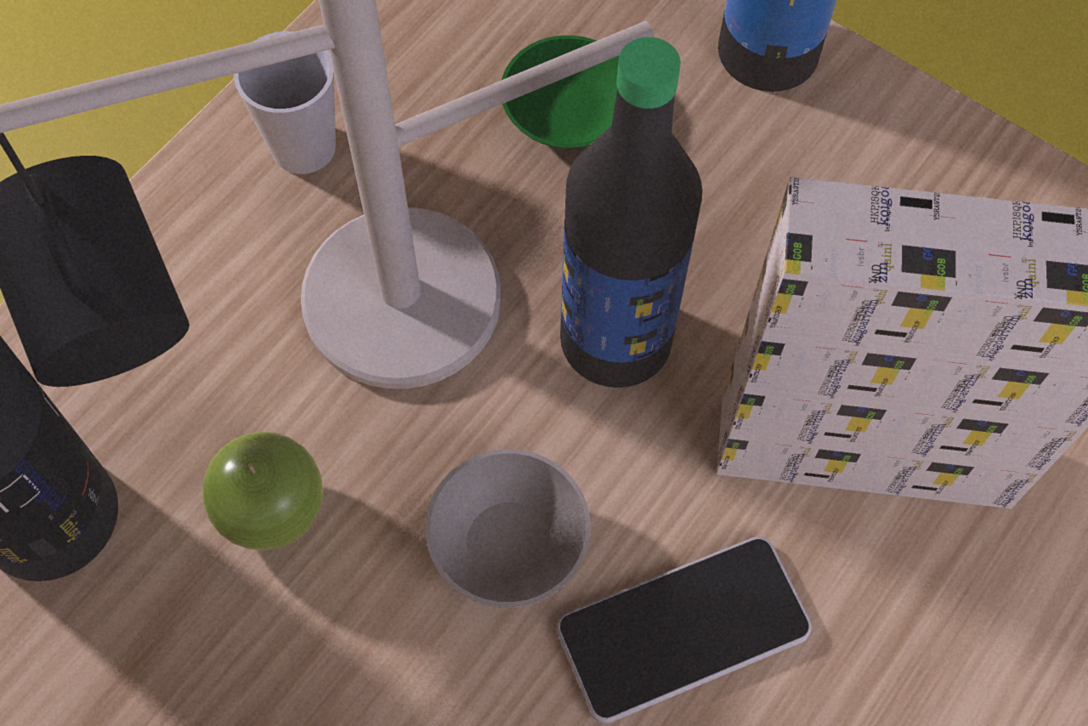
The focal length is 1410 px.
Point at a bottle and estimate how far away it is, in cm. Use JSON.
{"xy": [629, 228], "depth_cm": 75.7}
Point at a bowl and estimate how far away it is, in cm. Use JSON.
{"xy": [507, 528], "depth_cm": 88.9}
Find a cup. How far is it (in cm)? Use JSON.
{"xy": [302, 126], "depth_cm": 94.1}
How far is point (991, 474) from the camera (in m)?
0.854
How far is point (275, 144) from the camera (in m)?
0.967
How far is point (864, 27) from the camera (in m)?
1.882
